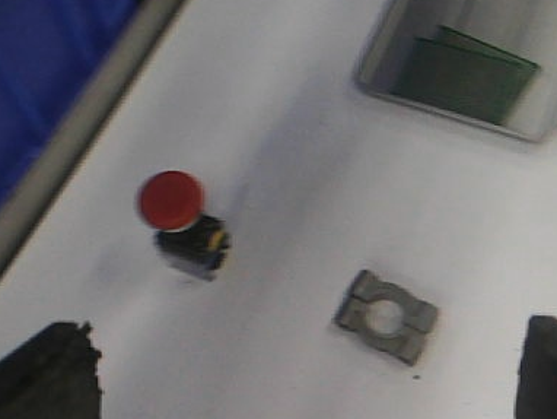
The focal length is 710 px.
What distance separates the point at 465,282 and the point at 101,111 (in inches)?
11.22

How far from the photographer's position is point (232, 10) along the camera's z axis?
57.6 centimetres

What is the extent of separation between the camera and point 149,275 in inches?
18.38

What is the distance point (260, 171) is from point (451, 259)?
0.470 ft

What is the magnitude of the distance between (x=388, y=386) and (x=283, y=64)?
25.6 centimetres

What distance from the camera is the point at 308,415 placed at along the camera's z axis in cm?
40.8

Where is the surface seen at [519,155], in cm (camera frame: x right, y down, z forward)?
(16.1, -3.6, 47.3)

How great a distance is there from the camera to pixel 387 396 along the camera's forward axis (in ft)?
1.34

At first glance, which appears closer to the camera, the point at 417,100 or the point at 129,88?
the point at 417,100

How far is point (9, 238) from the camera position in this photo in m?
0.48

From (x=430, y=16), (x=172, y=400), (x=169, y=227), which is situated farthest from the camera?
(x=430, y=16)

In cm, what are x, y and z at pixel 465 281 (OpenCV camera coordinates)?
(11.5, 4.4, 43.5)

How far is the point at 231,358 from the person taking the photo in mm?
431

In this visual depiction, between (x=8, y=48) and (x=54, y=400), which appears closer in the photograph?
(x=54, y=400)

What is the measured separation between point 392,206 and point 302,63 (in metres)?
0.14

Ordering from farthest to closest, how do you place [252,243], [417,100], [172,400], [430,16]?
[430,16], [417,100], [252,243], [172,400]

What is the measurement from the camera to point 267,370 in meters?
0.42

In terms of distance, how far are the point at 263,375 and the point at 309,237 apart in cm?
9.5

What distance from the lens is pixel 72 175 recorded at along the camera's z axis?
1.693ft

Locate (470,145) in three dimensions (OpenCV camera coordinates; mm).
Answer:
(130, -44, 483)

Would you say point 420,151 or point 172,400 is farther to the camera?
point 420,151

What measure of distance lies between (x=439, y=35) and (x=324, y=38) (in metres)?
0.09

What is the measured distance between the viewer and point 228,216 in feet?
1.58
